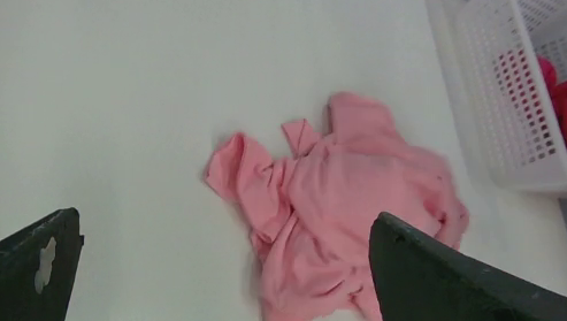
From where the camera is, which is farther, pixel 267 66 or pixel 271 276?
pixel 267 66

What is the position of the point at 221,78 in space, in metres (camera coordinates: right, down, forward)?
(-0.059, -0.076, 0.463)

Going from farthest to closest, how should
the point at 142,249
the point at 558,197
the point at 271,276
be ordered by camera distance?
the point at 558,197
the point at 271,276
the point at 142,249

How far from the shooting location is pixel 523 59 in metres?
0.667

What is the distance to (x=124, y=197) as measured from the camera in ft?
1.192

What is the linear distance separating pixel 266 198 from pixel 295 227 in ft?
0.116

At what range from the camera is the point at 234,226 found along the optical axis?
417 millimetres

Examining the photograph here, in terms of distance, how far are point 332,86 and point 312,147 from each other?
0.304ft

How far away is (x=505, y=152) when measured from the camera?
69.5 centimetres

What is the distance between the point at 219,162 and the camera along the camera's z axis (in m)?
0.426

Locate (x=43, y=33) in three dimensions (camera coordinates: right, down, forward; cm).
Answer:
(-18.6, -9.8, 36.4)

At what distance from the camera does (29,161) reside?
327 mm

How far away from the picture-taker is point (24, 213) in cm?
31.4

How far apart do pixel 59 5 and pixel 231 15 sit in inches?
6.92

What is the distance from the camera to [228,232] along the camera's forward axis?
16.20 inches

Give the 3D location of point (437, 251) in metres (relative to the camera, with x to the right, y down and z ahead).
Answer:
(0.033, 0.020, 0.113)

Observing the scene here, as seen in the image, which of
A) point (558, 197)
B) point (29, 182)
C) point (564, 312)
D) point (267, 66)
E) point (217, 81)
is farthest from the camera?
point (558, 197)

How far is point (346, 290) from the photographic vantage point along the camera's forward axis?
0.451 metres

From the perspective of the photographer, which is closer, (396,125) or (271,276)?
(271,276)

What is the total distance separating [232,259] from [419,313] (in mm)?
305

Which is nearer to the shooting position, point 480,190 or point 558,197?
point 480,190

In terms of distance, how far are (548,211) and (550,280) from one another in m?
0.112

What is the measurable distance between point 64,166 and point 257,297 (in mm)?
186
